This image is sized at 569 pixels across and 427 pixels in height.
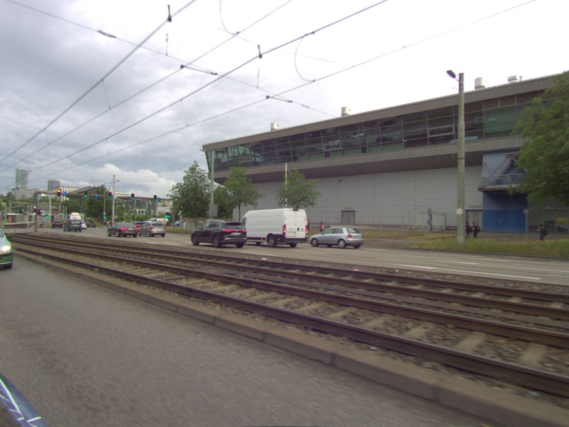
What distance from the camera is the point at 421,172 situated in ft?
155

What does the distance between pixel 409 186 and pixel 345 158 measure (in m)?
9.47

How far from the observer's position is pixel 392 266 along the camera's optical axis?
1256 cm

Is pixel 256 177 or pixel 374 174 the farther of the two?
pixel 256 177

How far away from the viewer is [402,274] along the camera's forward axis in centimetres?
981

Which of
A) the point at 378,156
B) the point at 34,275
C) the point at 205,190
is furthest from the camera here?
the point at 205,190

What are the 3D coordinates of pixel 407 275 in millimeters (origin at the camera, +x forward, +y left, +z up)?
(9405, -3264, -1605)

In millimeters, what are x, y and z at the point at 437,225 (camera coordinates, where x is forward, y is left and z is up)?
(40148, -17395, -1357)

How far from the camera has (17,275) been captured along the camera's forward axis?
10124 millimetres

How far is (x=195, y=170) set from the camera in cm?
5399

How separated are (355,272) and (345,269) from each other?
4.73 feet

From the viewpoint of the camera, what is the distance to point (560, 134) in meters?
18.6

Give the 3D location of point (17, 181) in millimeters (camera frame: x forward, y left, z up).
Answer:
(37898, 28392, 3321)

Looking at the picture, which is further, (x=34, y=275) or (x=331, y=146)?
(x=331, y=146)

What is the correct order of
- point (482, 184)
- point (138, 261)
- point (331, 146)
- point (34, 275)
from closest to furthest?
point (34, 275), point (138, 261), point (482, 184), point (331, 146)

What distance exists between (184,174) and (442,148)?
35.8 metres

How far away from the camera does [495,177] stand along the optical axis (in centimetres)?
3866

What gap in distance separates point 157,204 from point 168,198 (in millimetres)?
7168

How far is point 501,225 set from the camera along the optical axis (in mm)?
38126

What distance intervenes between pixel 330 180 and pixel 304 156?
5.77 metres

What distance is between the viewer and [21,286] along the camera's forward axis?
838 cm

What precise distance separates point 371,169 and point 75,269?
1695 inches

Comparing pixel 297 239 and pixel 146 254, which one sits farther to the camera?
pixel 297 239
